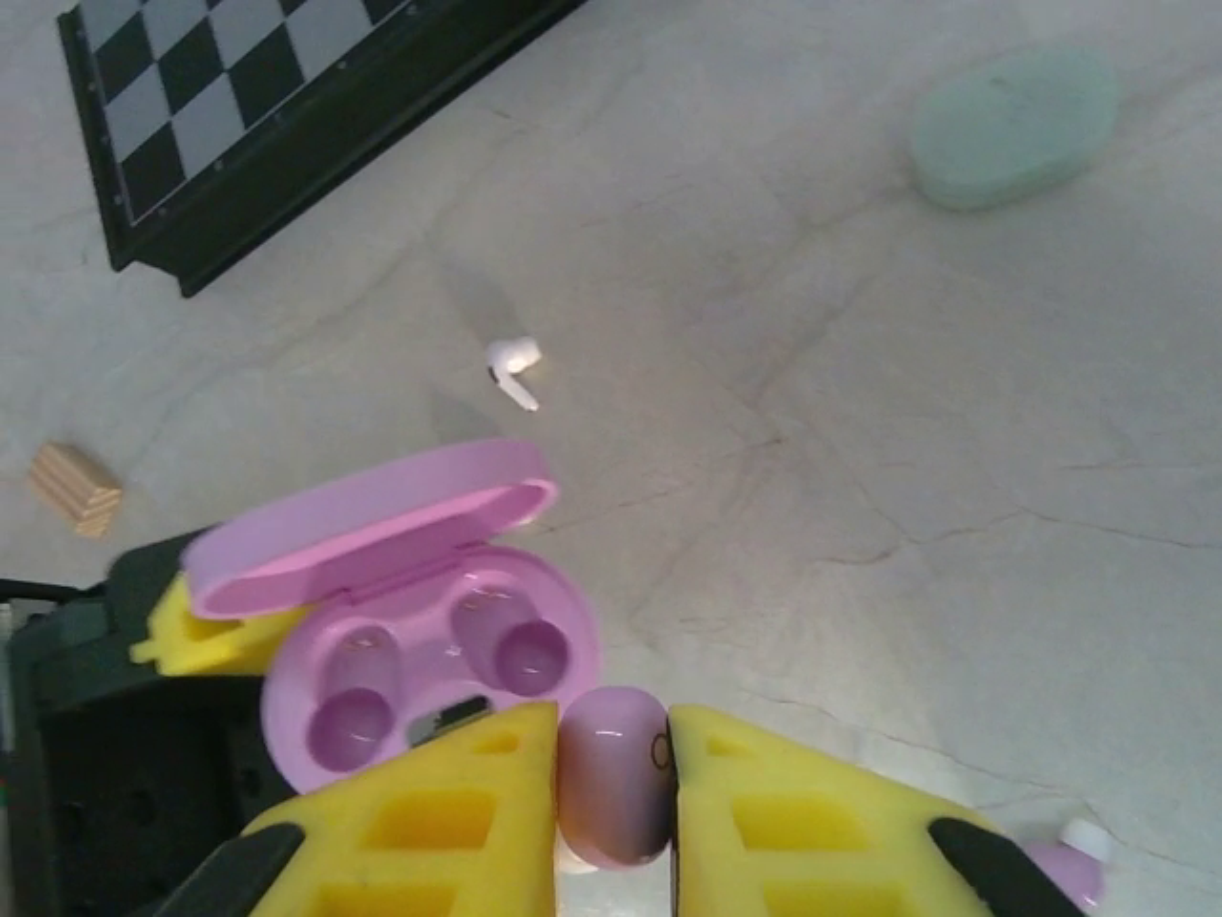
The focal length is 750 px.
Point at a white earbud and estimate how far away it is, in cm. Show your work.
Pixel: (516, 354)
Edges: (514, 339), (514, 400)
Apparent span = 400 - 339 = 61 px
True span ~ 2.5 cm
Depth = focal length * true span / apparent span = 750 * 2.5 / 61 = 30.7 cm
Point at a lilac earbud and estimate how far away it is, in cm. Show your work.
Pixel: (613, 755)
Edges: (616, 688), (616, 868)
Apparent span = 868 - 688 = 180 px
True span ~ 2.0 cm
Depth = focal length * true span / apparent span = 750 * 2.0 / 180 = 8.3 cm
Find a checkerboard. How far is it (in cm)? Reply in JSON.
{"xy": [188, 71], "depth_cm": 37.5}
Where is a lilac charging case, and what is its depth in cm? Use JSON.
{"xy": [434, 625], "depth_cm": 13.5}
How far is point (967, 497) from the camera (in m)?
0.25
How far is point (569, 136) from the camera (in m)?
0.33
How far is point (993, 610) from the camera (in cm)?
24.0
